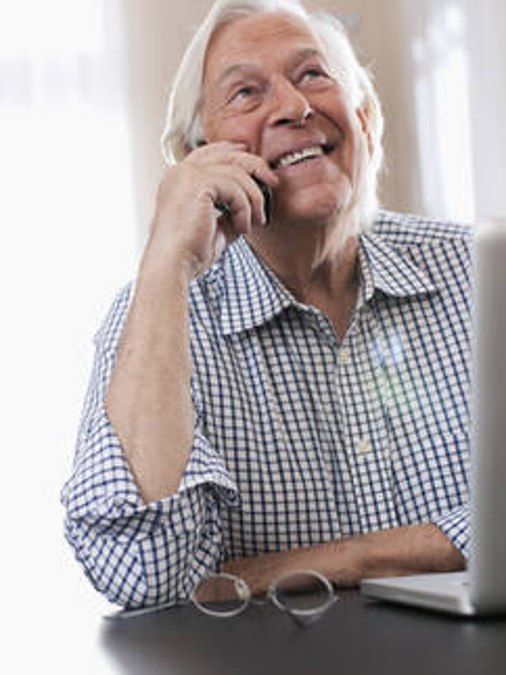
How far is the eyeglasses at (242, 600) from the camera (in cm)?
85.0
